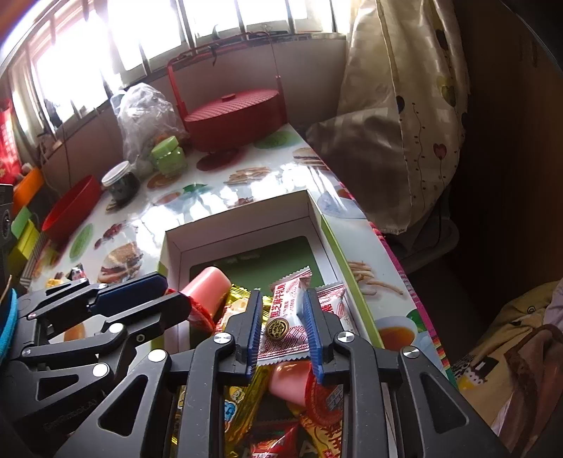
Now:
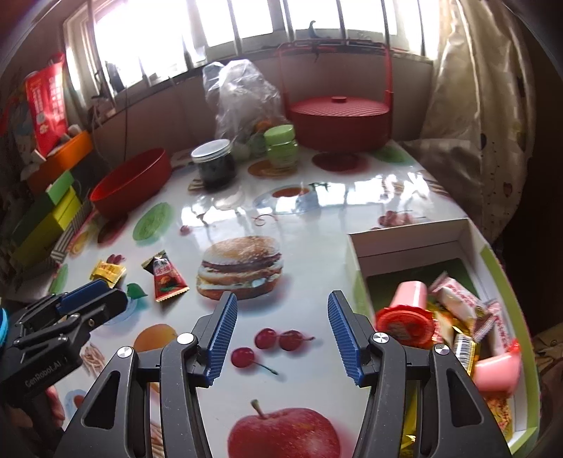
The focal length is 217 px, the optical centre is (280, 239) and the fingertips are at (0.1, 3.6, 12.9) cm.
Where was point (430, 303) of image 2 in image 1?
[244, 289]
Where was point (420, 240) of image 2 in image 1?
[254, 222]
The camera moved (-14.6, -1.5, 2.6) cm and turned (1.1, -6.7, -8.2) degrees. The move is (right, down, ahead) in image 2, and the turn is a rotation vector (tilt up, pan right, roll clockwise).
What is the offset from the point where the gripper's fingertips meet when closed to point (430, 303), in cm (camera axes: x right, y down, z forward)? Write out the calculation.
Match in image 1: (244, 289)
Lens distortion: too large to triangulate
Estimated depth ≈ 15.5 cm
Right of the camera ≈ 13.5 cm
Down from the camera ≈ 5.7 cm
Offset = (right, down, depth) - fingertips = (13.5, 5.7, 15.5) - (0.1, 3.6, 12.9) = (13.4, 2.1, 2.6) cm
Would the fingertips close on that exact spot? no
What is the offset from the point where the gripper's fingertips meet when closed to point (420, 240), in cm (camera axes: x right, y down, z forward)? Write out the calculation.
Match in image 1: (254, 222)
Lens distortion: too large to triangulate
Estimated depth ≈ 18.4 cm
Right of the camera ≈ 14.0 cm
Down from the camera ≈ 0.1 cm
Offset = (right, down, depth) - fingertips = (14.0, 0.1, 18.4) - (0.1, 3.6, 12.9) = (13.9, -3.5, 5.5) cm
Would the fingertips close on that exact spot? no
